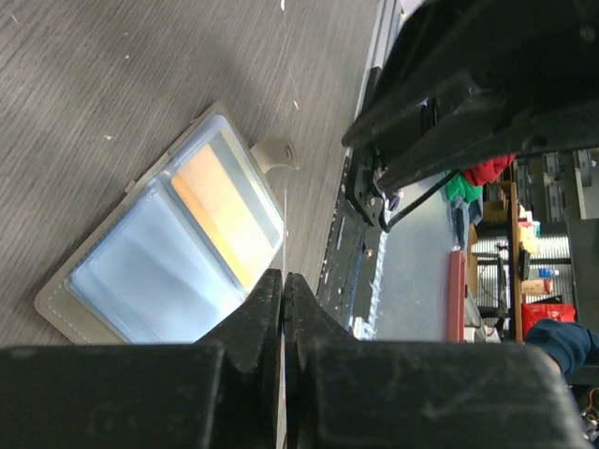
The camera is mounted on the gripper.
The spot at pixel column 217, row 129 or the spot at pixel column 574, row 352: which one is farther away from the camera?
the spot at pixel column 574, row 352
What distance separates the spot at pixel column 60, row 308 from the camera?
16 cm
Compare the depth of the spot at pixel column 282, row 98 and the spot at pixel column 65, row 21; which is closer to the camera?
the spot at pixel column 65, row 21
